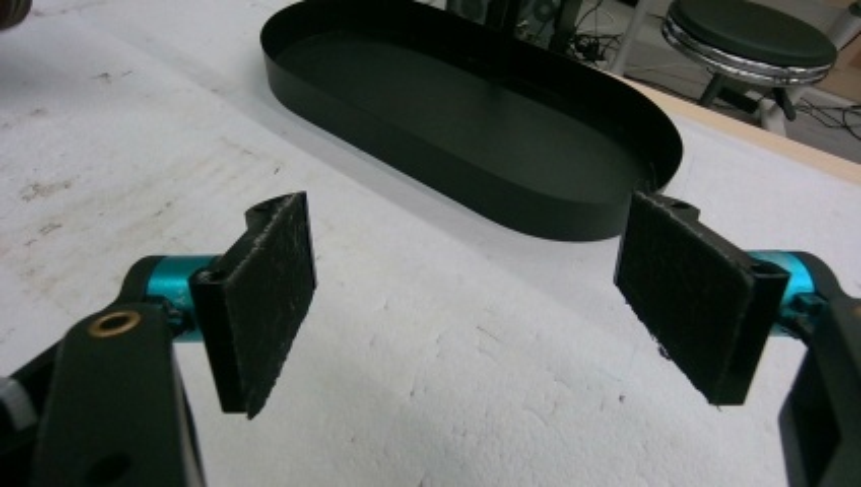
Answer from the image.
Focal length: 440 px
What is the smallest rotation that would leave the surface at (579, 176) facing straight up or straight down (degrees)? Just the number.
1
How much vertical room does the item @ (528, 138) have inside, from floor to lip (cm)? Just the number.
2.8
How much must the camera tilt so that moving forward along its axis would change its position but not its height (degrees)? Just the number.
48
